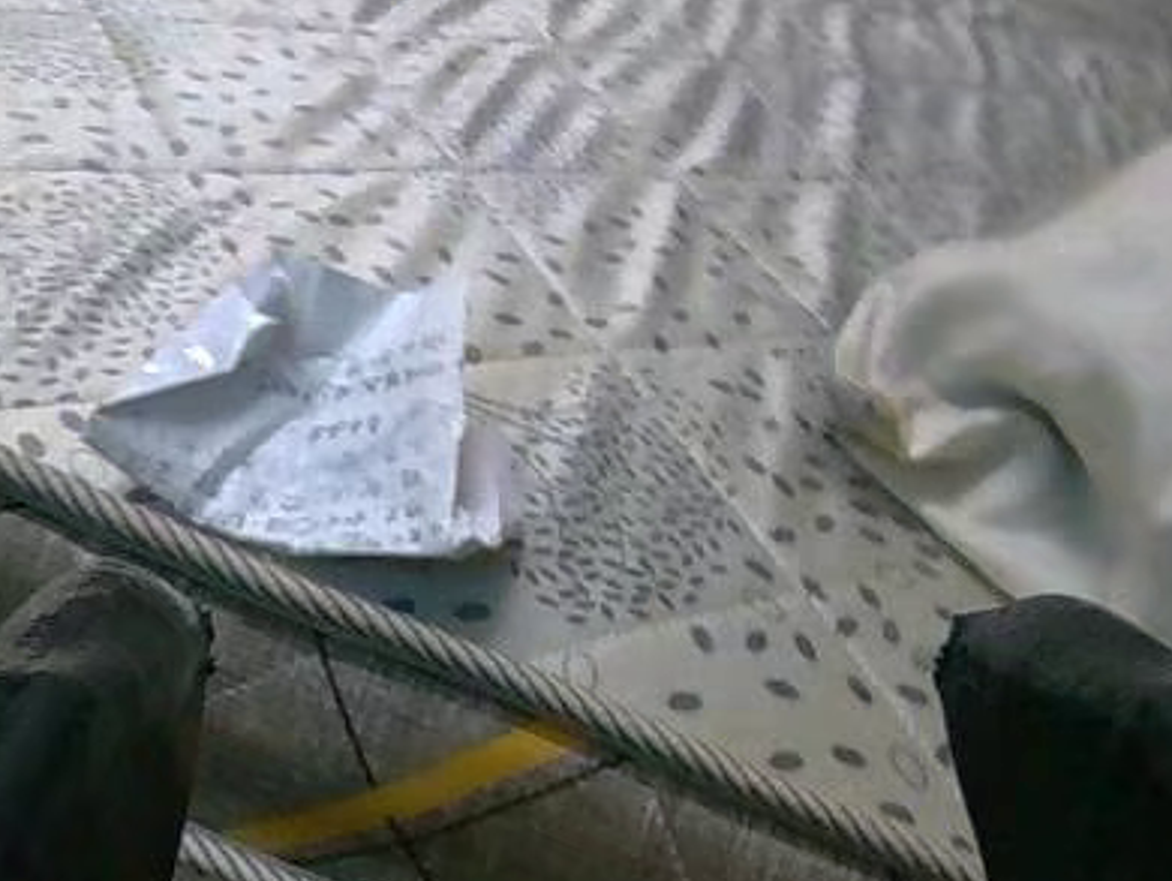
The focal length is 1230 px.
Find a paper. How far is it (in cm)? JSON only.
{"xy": [296, 422], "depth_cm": 29.6}
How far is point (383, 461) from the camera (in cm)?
28.6
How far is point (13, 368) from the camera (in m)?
0.304
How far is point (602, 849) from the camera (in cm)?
27.9
